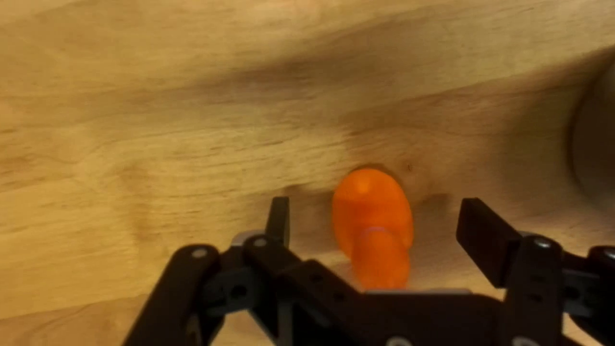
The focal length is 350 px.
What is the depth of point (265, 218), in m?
0.182
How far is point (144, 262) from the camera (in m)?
0.196
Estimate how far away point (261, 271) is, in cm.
10.6
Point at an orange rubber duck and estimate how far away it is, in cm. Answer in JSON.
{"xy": [372, 206], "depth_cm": 15.5}
